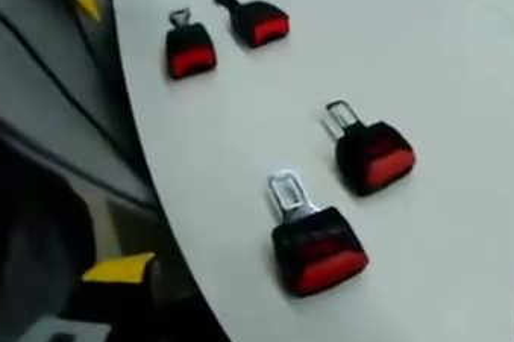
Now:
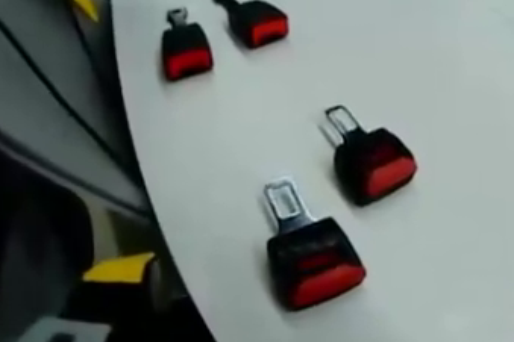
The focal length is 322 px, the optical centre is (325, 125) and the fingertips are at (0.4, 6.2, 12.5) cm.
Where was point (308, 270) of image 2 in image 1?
[312, 257]
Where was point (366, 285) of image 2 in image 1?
[368, 271]
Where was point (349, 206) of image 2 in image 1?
[351, 196]
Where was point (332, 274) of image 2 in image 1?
[336, 261]
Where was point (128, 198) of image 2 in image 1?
[134, 193]
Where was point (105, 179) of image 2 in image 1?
[112, 174]
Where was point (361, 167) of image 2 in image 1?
[362, 159]
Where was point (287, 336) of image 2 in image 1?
[293, 323]
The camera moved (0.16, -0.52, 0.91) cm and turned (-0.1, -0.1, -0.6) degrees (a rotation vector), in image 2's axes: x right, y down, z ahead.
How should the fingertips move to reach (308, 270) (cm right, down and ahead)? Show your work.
Same point in image 1: (312, 257)
Lens distortion: too large to triangulate
Depth by eye ≈ 17.4 cm
Right of the camera ≈ -1.0 cm
Down from the camera ≈ 8.5 cm
Offset = (right, down, depth) − fingertips = (-1.0, 8.5, 17.4) − (0.4, 6.2, 12.5) = (-1.4, 2.3, 4.9) cm
Between the fingers? no
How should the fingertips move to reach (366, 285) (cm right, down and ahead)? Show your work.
Same point in image 1: (368, 271)
Lens distortion: too large to triangulate
Depth by eye ≈ 19.3 cm
Right of the camera ≈ 2.7 cm
Down from the camera ≈ 10.6 cm
Offset = (right, down, depth) − fingertips = (2.7, 10.6, 19.3) − (0.4, 6.2, 12.5) = (2.3, 4.4, 6.8) cm
Between the fingers? no
